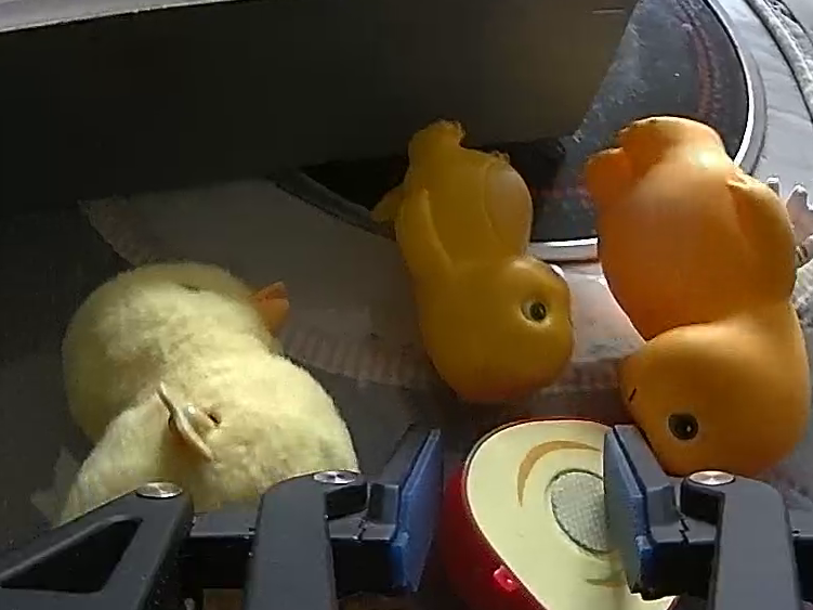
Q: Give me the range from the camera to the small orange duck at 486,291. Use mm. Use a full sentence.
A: The small orange duck at 486,291 sits 176mm from the camera.
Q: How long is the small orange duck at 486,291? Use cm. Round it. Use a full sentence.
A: The maximum extent of the small orange duck at 486,291 is roughly 7cm.
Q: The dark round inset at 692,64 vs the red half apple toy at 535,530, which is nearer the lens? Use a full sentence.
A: Of the dark round inset at 692,64 and the red half apple toy at 535,530, the camera is closer to the red half apple toy.
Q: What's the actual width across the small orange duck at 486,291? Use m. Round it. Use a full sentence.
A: The width across the small orange duck at 486,291 works out to 0.03m.
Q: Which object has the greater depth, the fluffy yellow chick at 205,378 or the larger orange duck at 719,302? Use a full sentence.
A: From the camera's viewpoint, the farther of the fluffy yellow chick at 205,378 and the larger orange duck at 719,302 is the larger orange duck.
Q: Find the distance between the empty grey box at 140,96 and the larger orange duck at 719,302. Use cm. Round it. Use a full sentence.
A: As the crow flies, the empty grey box at 140,96 to the larger orange duck at 719,302 is 15cm.
